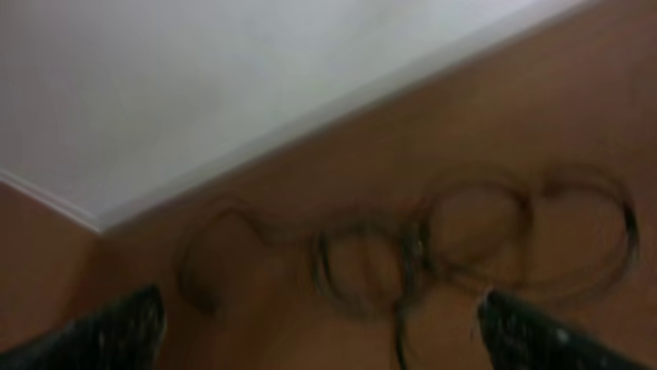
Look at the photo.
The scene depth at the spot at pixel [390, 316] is 32.8 cm.
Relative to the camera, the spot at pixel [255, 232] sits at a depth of 48.9 cm.
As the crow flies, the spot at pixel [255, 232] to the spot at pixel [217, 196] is 14.2 cm.
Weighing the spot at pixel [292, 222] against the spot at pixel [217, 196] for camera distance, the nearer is the spot at pixel [292, 222].
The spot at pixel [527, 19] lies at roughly 48.6 cm from the camera.
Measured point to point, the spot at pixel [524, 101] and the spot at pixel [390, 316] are 30.8 cm apart.
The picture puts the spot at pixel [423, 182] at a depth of 40.7 cm.
